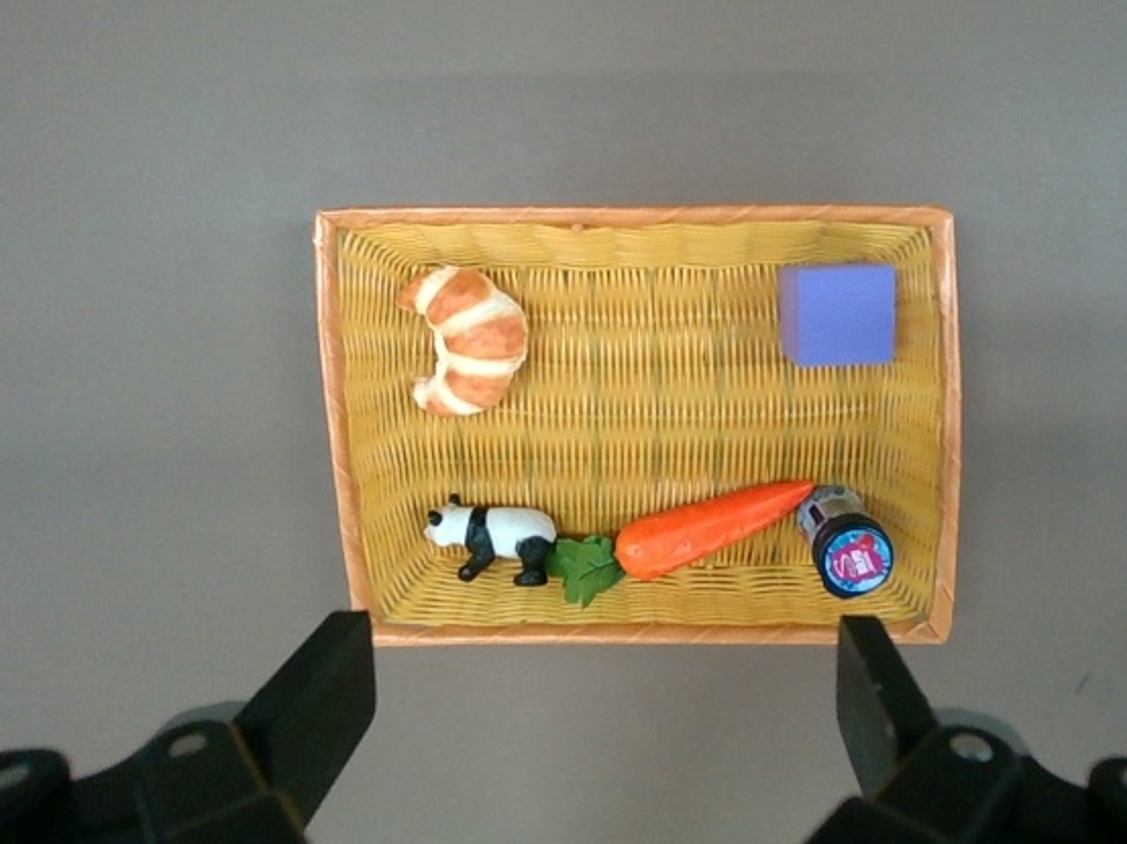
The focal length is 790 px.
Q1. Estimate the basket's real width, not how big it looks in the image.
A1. About 0.278 m.

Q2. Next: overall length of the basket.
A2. About 0.397 m.

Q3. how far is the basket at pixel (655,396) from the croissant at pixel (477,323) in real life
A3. About 0.135 m.

